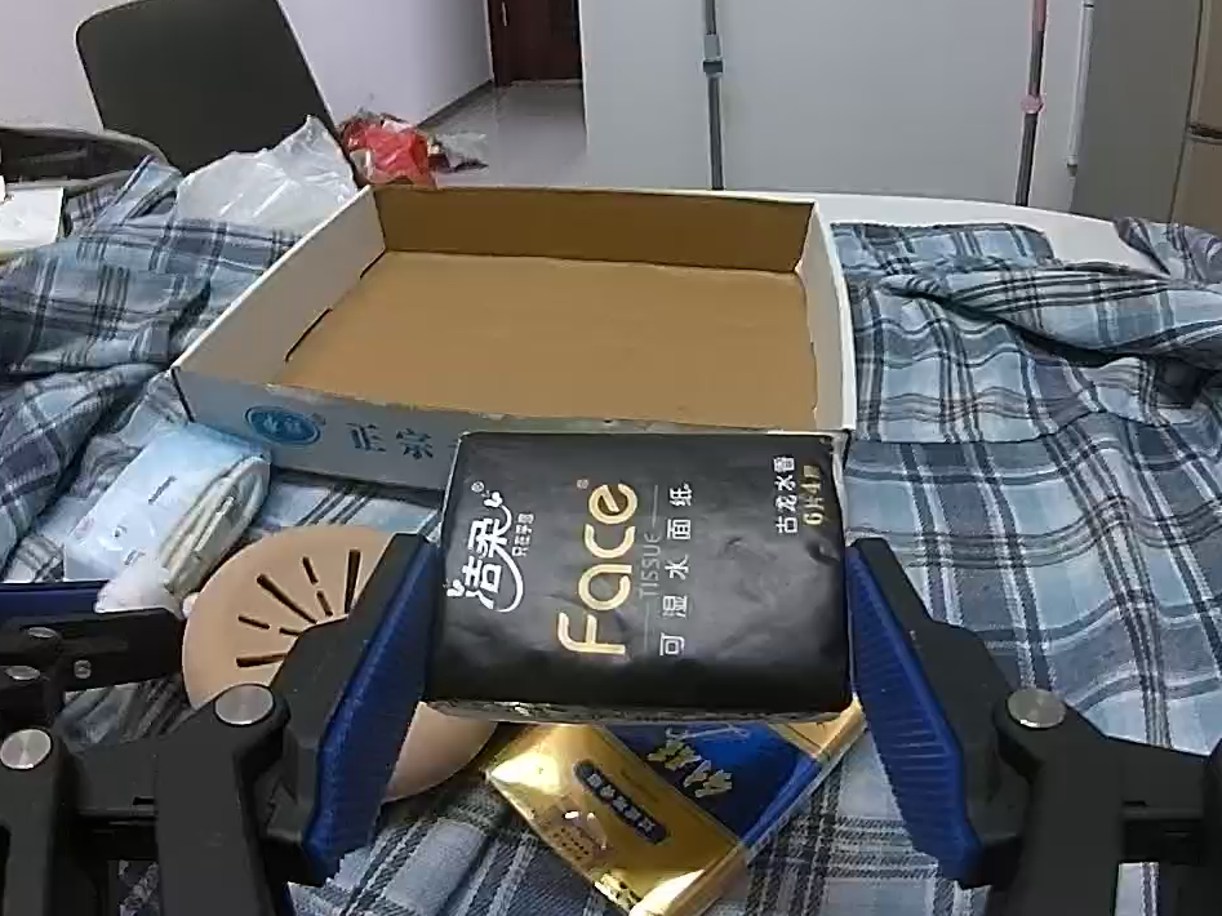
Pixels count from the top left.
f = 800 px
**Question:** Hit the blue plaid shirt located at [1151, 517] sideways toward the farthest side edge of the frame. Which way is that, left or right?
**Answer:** left

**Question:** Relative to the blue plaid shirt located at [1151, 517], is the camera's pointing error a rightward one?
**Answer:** no

